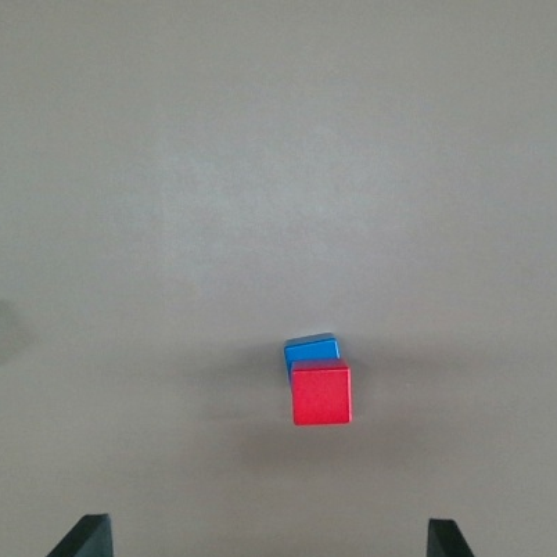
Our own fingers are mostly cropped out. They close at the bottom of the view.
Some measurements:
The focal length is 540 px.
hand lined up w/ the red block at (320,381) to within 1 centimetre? No
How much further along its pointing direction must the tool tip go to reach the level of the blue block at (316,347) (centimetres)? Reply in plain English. The approach depth from the fingertips to the blue block at (316,347) is about 33.9 centimetres.
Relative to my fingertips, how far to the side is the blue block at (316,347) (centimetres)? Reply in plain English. To line the gripper up with the blue block at (316,347), it needs to move 2.0 centimetres to the right.
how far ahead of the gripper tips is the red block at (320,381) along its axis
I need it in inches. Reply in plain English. Along where the gripper points, the separation between its tips and the red block at (320,381) is 11.4 inches.
